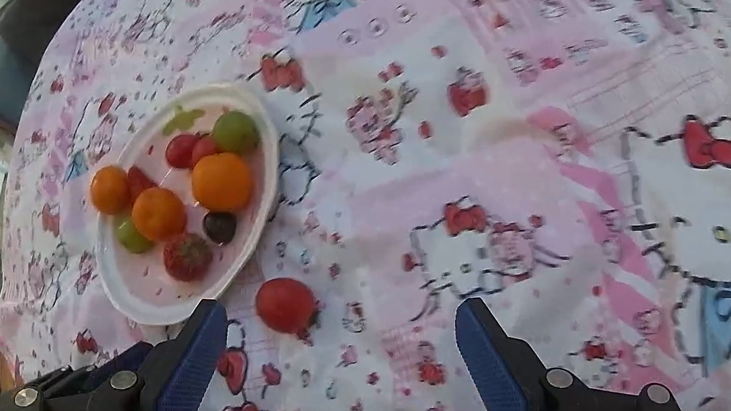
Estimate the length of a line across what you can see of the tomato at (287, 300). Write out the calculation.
Physical size ~ 3.1 cm
Endpoints: (277, 332), (295, 279)
Size in the image = sqrt((295 - 277)**2 + (332 - 279)**2) = 56 px
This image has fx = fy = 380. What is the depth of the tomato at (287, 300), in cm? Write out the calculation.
Distance from the camera = focal length * physical size / size in the image = 380 * 3.1 / 56 = 21.0 cm
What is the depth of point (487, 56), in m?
0.204
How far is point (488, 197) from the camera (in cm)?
18.3
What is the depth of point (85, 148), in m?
0.352
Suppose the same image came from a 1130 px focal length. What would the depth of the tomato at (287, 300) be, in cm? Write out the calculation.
Distance from the camera = focal length * physical size / size in the image = 1130 * 3.1 / 56 = 62.6 cm
